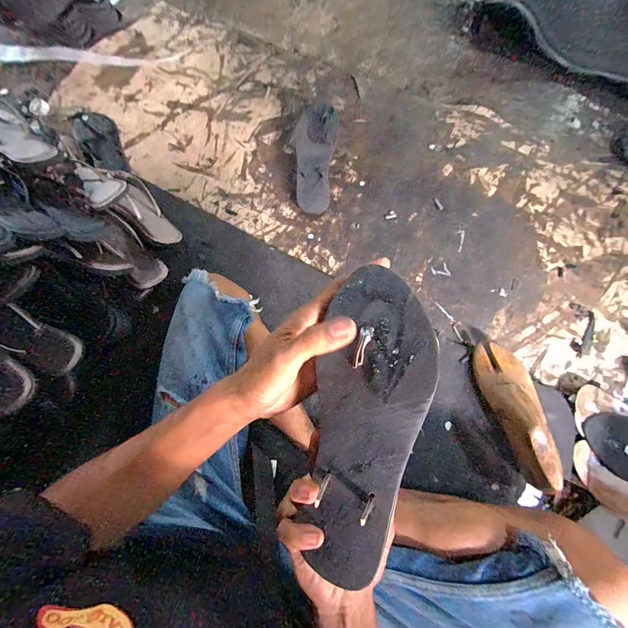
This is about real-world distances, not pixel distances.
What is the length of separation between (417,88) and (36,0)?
90.2 centimetres

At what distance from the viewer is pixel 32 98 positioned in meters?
0.775

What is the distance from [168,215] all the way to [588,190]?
2.861ft

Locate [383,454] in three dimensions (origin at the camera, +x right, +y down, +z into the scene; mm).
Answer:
(52, 105, 237)

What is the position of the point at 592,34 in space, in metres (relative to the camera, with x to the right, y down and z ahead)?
(0.610, -0.613, 0.695)

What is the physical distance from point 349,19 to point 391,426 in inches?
41.13

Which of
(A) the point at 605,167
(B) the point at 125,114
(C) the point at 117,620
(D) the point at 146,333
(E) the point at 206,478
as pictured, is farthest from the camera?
(B) the point at 125,114

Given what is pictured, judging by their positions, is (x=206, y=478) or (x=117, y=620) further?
(x=206, y=478)

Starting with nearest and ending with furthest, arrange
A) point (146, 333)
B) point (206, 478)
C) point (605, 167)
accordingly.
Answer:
point (206, 478) → point (146, 333) → point (605, 167)

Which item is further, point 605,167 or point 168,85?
point 168,85

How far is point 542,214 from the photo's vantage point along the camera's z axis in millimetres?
653

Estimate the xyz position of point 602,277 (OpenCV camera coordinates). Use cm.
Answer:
(55.3, -7.1, 60.7)

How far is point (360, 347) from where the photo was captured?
246 millimetres

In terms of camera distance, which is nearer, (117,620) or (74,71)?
(117,620)

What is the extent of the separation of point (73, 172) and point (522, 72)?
3.298ft

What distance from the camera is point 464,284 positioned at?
1.991 feet

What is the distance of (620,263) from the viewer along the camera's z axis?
2.005 feet

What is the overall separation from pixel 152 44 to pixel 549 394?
116.9 centimetres

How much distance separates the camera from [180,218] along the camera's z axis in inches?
25.75

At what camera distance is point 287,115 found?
74.4 cm

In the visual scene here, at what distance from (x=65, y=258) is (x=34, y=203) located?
0.098 metres

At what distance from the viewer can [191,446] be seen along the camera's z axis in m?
0.287

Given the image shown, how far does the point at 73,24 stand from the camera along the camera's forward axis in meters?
0.792
